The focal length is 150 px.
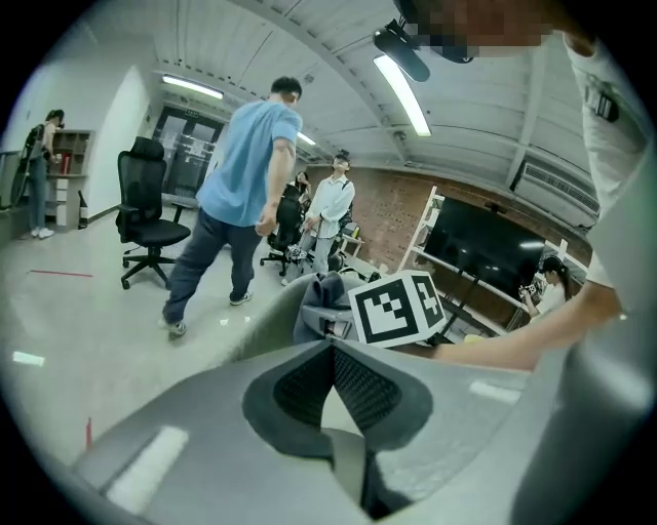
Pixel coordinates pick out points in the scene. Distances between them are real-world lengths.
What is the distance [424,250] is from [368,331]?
1788mm

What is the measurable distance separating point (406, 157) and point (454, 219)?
6.594 ft

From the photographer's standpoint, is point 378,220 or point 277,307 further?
point 378,220

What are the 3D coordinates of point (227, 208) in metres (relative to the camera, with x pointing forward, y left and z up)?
(0.620, 0.473, 0.256)

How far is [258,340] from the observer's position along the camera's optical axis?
24.4 centimetres

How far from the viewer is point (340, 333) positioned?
0.603 ft

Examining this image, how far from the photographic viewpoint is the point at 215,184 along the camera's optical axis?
59.5cm

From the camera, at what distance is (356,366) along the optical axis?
0.079m

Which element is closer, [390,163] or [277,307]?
[277,307]

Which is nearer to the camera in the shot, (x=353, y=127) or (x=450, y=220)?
(x=450, y=220)

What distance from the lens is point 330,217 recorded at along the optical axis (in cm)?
144.0

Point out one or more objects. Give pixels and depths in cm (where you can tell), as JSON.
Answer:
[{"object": "black office chair", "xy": [149, 210]}, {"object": "blue shirt", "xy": [241, 196], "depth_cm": 64.5}, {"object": "cloth", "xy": [319, 303], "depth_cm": 25.5}]

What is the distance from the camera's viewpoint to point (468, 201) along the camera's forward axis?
1950mm

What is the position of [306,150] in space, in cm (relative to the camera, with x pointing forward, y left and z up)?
(387.1, 67.4, 328.7)

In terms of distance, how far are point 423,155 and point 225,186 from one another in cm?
330.1

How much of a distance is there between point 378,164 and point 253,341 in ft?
12.726

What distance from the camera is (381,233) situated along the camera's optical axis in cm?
304.5

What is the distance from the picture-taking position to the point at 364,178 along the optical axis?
3.345 m
